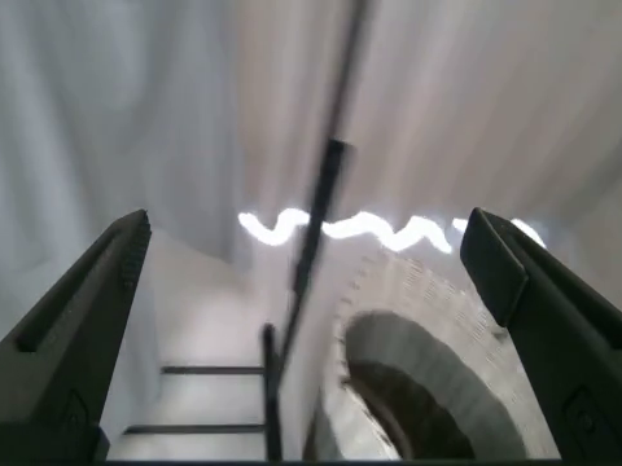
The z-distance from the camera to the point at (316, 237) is 616 mm.
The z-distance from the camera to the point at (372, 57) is 1041 mm.
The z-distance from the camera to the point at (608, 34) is 1079 mm.
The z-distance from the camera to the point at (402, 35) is 1014 mm.
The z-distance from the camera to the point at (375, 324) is 895 mm.
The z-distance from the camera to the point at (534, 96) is 1192 mm.
